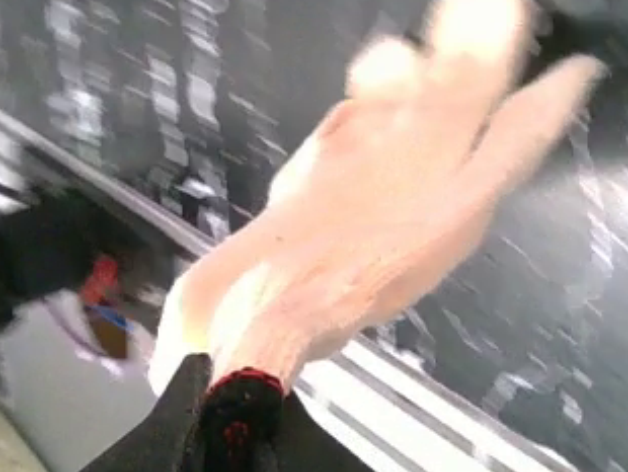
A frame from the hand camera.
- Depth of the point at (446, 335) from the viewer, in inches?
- around 12.0in
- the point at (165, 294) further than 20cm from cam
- yes
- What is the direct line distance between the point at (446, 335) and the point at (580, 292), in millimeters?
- around 63mm
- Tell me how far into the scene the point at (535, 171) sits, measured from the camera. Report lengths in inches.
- around 10.1in
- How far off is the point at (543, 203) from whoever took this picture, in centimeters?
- around 25.6cm
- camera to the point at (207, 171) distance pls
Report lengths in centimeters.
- around 39.6cm
